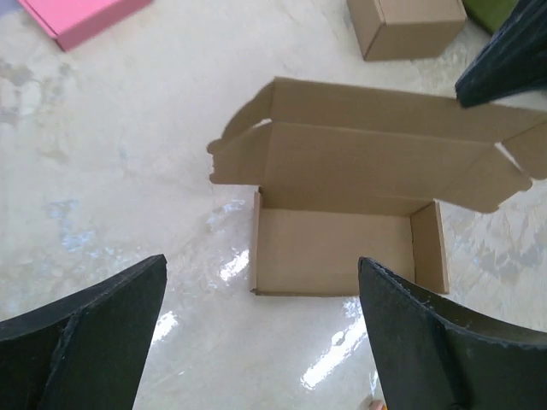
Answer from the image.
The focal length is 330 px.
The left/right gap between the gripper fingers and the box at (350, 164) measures 6.8 centimeters to the right.
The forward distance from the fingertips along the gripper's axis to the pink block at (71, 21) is 32.4 centimeters.
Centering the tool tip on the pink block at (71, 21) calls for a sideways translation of 22.3 centimeters to the left.
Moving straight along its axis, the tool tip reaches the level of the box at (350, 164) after 12.6 centimeters.
